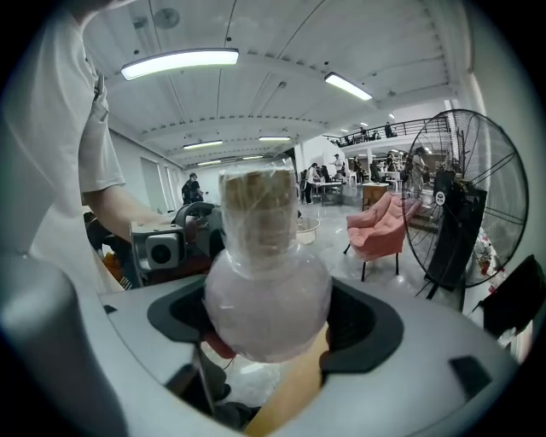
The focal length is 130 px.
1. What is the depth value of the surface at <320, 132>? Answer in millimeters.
Approximately 4462 mm
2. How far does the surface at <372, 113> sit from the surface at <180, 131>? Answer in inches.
Approximately 211.9 in
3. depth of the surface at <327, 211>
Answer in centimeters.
Approximately 416.9 cm
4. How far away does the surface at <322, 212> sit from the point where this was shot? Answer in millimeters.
Approximately 4040 mm
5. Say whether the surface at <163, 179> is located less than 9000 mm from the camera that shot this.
Yes
